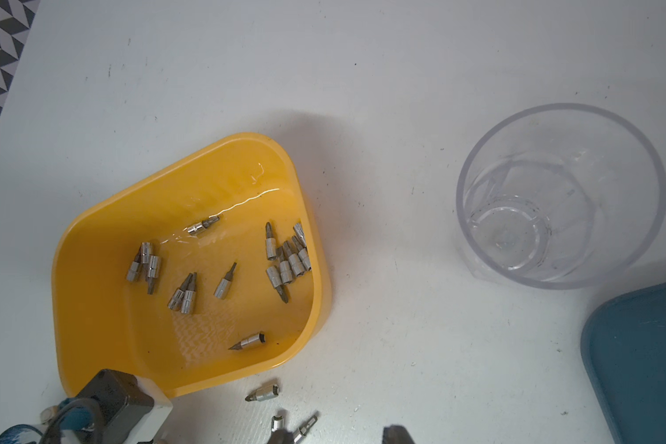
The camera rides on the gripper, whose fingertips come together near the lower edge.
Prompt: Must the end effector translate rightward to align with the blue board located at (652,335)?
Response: Yes.

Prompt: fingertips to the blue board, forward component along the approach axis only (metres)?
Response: 0.090 meters.

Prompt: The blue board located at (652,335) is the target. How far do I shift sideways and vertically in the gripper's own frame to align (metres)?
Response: Right 0.214 meters / down 0.034 meters.

